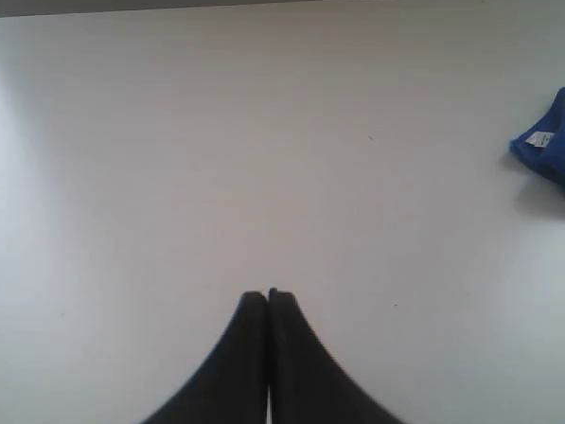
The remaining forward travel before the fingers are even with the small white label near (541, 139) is 25.2 cm.
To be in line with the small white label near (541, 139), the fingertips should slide 21.3 cm to the right.
